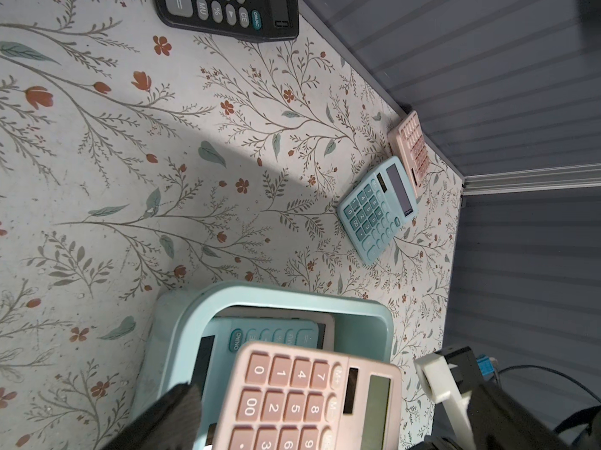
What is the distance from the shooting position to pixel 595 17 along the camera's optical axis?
0.323 meters

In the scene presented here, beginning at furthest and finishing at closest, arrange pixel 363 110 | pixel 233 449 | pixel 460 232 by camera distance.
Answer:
1. pixel 460 232
2. pixel 363 110
3. pixel 233 449

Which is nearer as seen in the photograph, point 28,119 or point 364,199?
point 28,119

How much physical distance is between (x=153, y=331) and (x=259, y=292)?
0.466 feet

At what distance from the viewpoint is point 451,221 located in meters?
0.687

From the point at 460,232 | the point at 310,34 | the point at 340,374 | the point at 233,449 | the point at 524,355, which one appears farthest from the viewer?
the point at 460,232

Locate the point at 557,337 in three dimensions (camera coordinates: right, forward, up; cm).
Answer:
(56.4, 56.5, -23.2)

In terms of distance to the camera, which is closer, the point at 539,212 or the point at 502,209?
the point at 539,212

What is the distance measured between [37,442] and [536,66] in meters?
0.697

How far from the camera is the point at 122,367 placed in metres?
0.273

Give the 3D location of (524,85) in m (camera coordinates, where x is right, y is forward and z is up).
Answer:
(0.369, 0.443, 0.215)

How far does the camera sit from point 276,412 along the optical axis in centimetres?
18.9

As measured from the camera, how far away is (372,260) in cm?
47.4

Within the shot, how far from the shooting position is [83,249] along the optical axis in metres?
0.257

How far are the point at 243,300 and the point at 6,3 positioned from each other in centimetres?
26.3

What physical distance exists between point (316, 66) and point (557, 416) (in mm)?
786

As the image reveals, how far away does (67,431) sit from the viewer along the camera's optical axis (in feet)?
0.820

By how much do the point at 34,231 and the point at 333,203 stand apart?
322 mm

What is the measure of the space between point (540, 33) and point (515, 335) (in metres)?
0.586

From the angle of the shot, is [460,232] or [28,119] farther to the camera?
[460,232]

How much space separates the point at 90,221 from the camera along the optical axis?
0.260 meters

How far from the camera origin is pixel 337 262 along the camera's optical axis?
0.440 meters

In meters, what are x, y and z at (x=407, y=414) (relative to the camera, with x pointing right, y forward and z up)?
(0.226, 0.568, -0.372)
